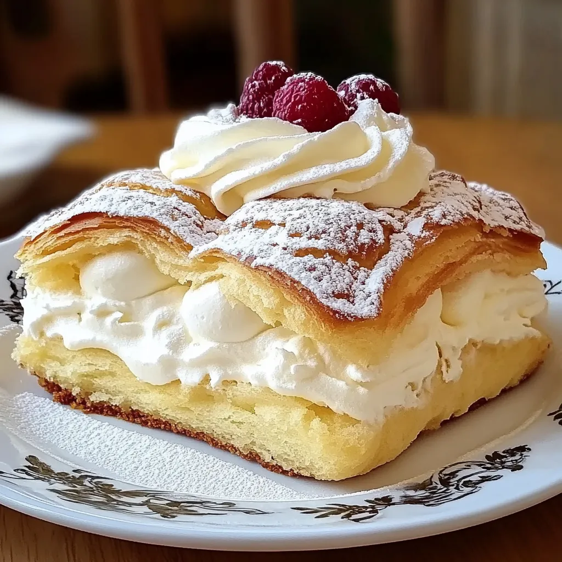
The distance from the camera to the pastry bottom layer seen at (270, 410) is 294 mm.
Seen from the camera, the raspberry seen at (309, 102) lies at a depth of 321 mm.
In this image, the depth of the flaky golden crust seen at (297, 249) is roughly 285 mm.
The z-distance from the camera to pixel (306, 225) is 290 mm.
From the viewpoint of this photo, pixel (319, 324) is 279 mm away.
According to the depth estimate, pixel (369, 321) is 276 mm from the camera.
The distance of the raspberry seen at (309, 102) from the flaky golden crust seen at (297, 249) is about 52 mm.
